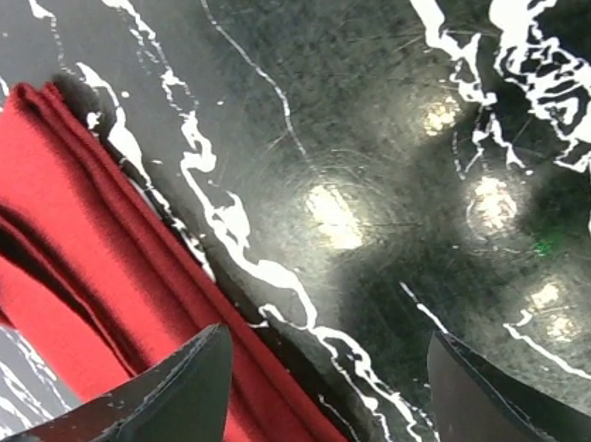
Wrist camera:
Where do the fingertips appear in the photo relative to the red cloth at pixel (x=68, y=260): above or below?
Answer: The fingertips appear below the red cloth at pixel (x=68, y=260) in the photo.
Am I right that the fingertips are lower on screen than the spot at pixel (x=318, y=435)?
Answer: No.
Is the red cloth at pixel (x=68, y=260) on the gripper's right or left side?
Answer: I'm going with left.
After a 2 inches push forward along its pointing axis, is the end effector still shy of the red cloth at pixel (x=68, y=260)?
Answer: yes
